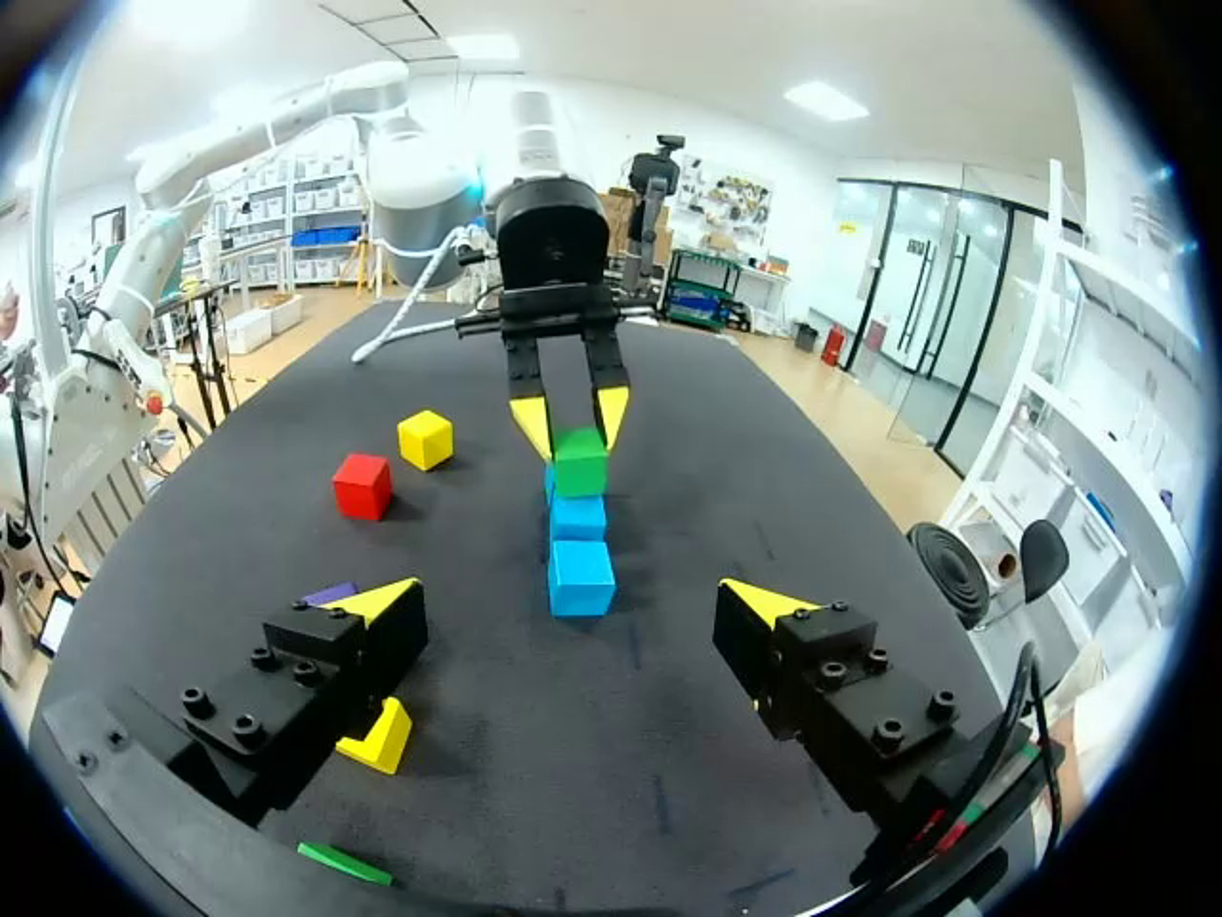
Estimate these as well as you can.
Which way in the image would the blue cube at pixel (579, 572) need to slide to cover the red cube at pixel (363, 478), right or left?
left
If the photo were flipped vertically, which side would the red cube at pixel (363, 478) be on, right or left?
left
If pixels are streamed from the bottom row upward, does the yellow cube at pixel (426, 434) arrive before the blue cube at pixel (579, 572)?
no
